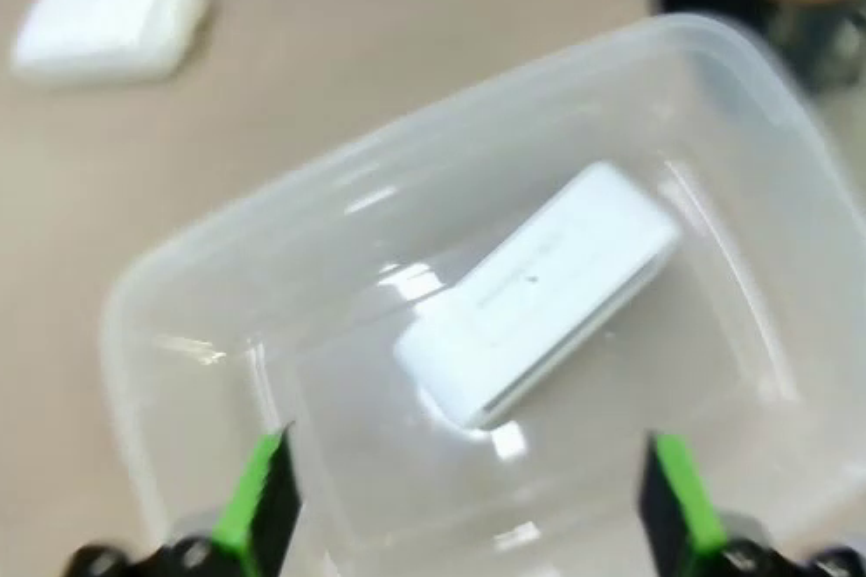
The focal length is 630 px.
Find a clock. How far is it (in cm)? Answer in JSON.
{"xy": [538, 292], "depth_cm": 26.4}
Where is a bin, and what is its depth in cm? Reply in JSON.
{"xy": [192, 343], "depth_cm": 31.4}
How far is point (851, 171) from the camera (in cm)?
115.5
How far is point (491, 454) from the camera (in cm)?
32.0
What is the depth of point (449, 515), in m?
0.32
